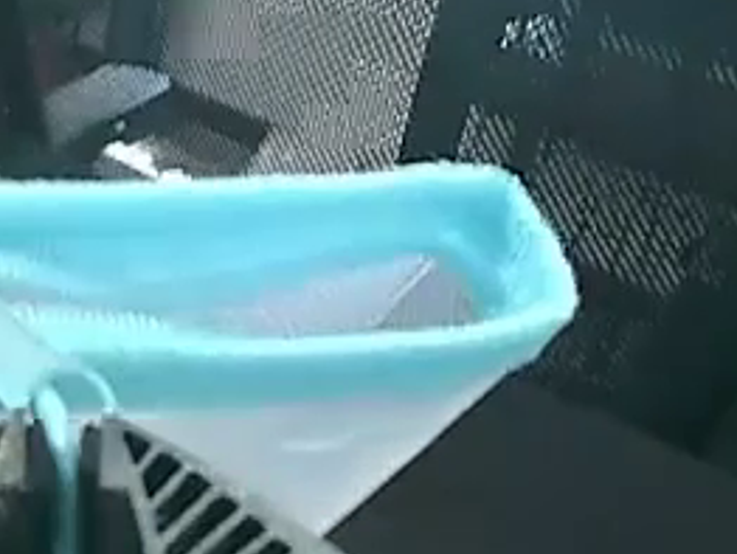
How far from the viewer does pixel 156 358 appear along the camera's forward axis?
14.8cm

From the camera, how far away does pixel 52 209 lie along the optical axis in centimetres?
15.2

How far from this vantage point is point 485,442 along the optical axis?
475 mm

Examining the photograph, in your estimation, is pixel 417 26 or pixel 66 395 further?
pixel 417 26

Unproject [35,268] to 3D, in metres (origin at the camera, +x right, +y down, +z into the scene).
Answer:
(-0.041, -0.001, 0.152)

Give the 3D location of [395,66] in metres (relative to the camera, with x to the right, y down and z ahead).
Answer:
(0.011, -0.089, 0.543)

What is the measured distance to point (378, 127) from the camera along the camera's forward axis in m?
0.567

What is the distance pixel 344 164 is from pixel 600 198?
0.375 ft

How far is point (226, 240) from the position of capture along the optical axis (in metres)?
0.172

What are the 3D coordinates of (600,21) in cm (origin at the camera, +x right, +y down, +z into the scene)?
(8.5, -9.6, 49.4)

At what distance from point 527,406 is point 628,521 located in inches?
2.47

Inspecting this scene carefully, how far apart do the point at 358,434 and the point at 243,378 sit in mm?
31

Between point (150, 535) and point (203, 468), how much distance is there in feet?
0.033

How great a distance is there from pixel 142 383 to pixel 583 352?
1.450 ft

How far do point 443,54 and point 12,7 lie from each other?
221 millimetres

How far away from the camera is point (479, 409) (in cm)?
49.4

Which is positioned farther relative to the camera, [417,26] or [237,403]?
[417,26]

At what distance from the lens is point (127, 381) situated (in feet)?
0.480

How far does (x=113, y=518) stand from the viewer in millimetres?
119

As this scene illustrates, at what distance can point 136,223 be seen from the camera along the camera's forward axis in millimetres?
161
